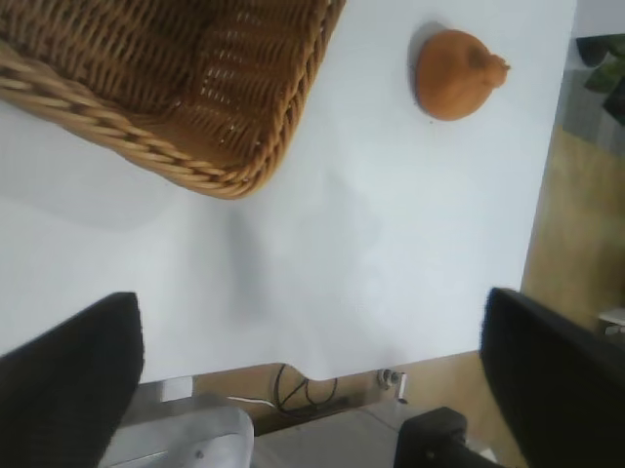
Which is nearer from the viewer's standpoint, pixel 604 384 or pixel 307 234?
pixel 604 384

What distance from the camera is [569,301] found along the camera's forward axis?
251.6cm

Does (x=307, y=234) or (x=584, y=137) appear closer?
(x=307, y=234)

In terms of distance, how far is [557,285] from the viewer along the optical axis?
2.377 m

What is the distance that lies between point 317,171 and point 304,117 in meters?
0.044

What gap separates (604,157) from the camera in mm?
2508

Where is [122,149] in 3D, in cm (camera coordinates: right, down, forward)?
(-7.8, -2.9, 20.3)

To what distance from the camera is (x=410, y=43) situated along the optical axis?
0.448m

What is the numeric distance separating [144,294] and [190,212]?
0.197 feet

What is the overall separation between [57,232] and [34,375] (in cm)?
22.4

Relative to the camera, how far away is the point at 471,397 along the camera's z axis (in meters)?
1.822

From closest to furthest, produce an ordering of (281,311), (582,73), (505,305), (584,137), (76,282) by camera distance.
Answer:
(505,305), (76,282), (281,311), (582,73), (584,137)

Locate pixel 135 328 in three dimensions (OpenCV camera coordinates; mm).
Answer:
(-43, 25, 119)

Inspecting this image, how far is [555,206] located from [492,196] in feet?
6.024

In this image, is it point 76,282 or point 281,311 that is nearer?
point 76,282

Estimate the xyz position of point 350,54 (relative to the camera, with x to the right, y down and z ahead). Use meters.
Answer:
(0.025, -0.133, 0.401)

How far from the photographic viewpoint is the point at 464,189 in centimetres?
54.7

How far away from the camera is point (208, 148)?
26.7 centimetres

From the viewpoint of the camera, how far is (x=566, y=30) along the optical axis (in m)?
0.642

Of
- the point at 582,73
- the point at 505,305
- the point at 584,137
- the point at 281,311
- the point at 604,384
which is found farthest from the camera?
the point at 584,137

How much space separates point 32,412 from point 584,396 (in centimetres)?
8.8

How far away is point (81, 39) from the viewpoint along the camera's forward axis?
10.11 inches

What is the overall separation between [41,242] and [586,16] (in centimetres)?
93.6
